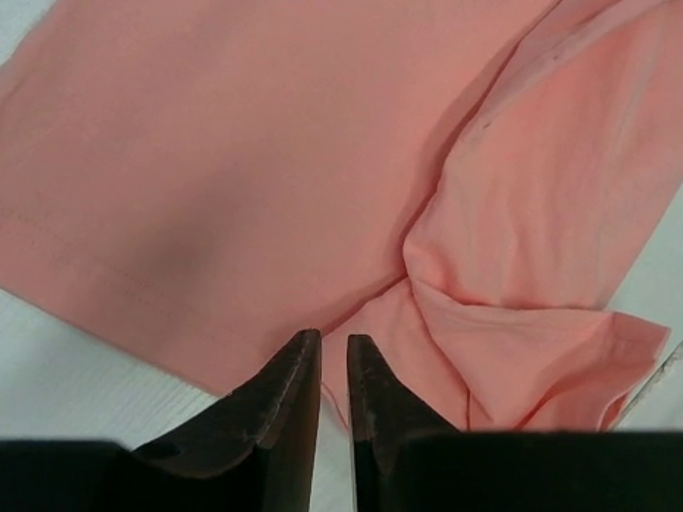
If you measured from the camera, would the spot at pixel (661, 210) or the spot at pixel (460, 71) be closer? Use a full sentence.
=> Looking at the spot at pixel (661, 210) and the spot at pixel (460, 71), the camera sits closer to the spot at pixel (460, 71).
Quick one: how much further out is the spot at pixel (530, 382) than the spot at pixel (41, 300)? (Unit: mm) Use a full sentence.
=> Along the optical axis, the spot at pixel (530, 382) lies beyond the spot at pixel (41, 300) by 54 mm.
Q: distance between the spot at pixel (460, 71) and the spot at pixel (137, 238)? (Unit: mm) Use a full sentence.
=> The distance from the spot at pixel (460, 71) to the spot at pixel (137, 238) is 155 mm.
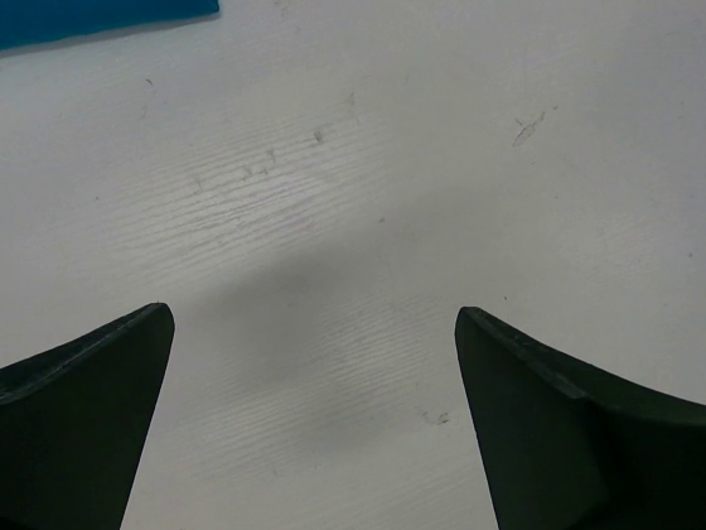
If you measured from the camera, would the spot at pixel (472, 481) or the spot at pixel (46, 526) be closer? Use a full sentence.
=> Looking at the spot at pixel (472, 481) and the spot at pixel (46, 526), the camera sits closer to the spot at pixel (46, 526).
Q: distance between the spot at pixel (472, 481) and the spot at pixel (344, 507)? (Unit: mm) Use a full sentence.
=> The distance from the spot at pixel (472, 481) to the spot at pixel (344, 507) is 82 mm.
